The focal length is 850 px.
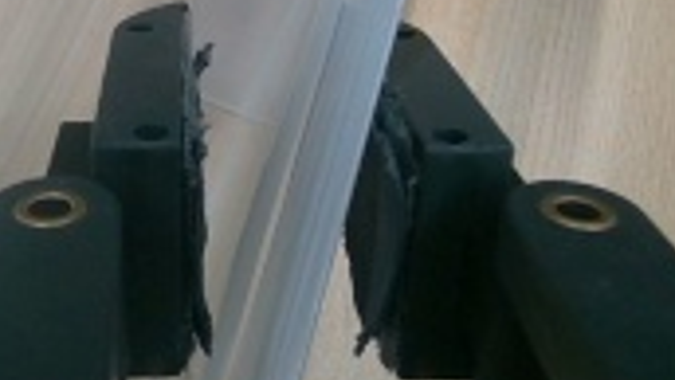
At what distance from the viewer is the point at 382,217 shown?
9.1 cm

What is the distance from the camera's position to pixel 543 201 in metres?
0.081

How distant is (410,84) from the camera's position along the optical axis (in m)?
0.095

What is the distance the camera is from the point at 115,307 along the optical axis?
0.065 m

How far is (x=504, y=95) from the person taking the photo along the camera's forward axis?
0.199 m

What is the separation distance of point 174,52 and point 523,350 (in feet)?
0.165

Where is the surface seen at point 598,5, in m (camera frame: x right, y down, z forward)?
(0.062, -0.045, 0.213)

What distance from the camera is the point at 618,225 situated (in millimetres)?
79

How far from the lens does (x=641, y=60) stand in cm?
21.1

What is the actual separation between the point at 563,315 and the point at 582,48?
0.496 ft

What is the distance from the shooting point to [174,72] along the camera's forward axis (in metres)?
0.095

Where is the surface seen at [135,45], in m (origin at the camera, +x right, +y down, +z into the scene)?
(-0.025, -0.018, 0.102)

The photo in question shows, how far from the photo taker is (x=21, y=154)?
16.5 centimetres

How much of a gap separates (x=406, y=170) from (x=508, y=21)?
129mm

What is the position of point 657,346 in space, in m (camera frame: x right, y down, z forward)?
(0.022, 0.011, 0.065)
